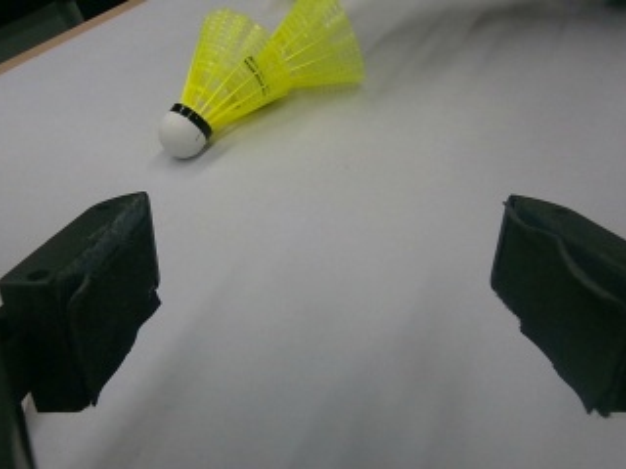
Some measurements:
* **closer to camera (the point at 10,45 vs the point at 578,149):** point at 578,149
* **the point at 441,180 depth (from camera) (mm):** 205
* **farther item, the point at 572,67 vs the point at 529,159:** point at 572,67
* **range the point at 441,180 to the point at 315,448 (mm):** 134
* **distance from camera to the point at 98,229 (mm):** 78
